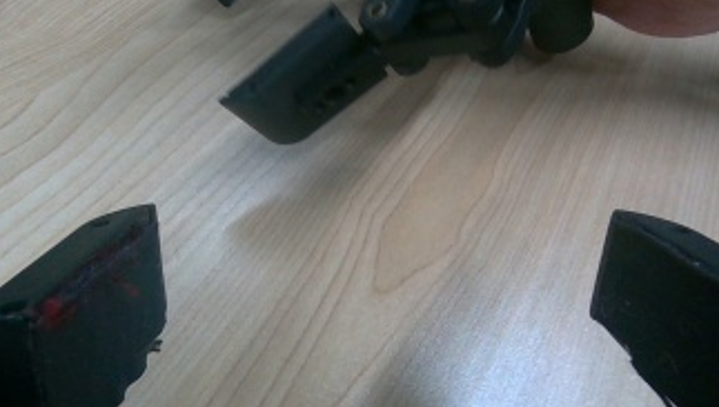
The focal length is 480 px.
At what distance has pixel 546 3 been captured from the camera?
0.597 feet

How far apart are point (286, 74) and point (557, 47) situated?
0.13 m

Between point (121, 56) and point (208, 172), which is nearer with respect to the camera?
point (208, 172)

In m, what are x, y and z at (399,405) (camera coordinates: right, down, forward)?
(0.010, 0.053, 0.125)

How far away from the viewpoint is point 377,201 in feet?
0.53

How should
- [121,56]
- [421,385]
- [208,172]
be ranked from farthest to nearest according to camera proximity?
[121,56], [208,172], [421,385]

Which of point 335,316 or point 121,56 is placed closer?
point 335,316

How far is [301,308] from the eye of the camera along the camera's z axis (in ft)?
0.44

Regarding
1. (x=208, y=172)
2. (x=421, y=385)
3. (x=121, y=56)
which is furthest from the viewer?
(x=121, y=56)

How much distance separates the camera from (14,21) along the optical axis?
17.6cm

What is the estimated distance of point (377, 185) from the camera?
165 mm

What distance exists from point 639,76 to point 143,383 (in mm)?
245

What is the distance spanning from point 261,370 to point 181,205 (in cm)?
5.6

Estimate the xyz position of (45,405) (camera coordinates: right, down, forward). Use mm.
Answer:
(-39, 25, 58)

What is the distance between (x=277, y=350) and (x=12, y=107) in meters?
0.12

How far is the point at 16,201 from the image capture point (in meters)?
0.14

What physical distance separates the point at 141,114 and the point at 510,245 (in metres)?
0.13

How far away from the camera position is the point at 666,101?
0.23m

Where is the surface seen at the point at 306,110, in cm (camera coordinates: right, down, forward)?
(-1.5, -2.5, 13.0)

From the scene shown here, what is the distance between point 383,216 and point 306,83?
5.3 cm

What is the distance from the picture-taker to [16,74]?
0.531 feet

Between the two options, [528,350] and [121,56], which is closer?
[528,350]

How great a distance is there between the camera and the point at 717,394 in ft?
0.23
